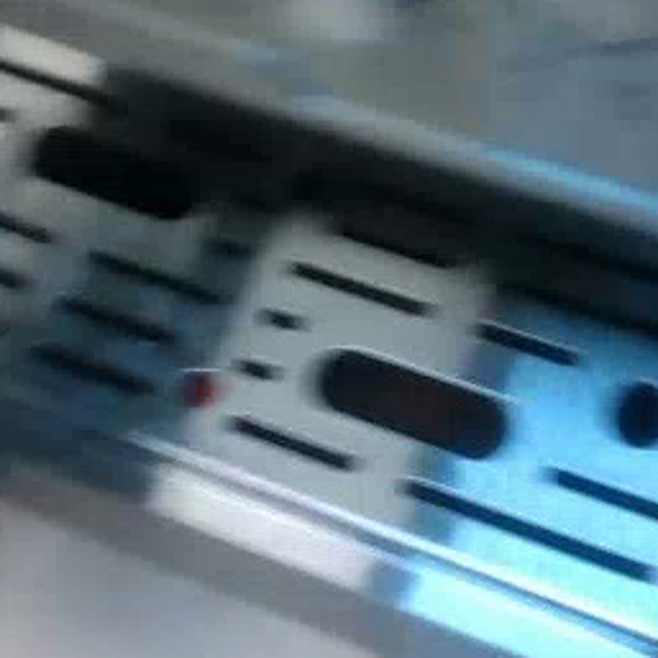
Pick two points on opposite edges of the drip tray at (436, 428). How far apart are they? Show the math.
Physical size: about 12.4 cm
Edges: (200, 573), (343, 154)
Size in the image = sqrt((343 - 200)^2 + (573 - 154)^2) = 443 px
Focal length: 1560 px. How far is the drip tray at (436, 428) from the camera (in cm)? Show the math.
Distance = focal length * physical size / size in the image = 1560 * 12.4 / 443 = 43.7 cm
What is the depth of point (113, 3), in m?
0.245
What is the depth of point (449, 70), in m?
0.223
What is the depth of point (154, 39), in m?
0.249
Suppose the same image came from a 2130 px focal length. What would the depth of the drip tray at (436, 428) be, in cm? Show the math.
Distance = focal length * physical size / size in the image = 2130 * 12.4 / 443 = 59.6 cm
